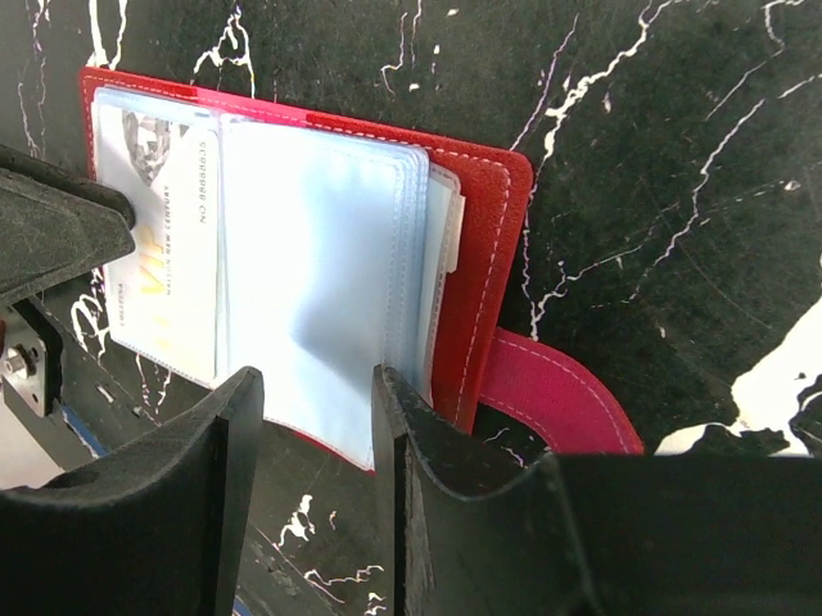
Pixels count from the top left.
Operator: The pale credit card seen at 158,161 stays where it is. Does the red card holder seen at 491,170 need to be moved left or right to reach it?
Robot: left
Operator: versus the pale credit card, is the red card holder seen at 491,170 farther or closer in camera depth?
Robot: closer
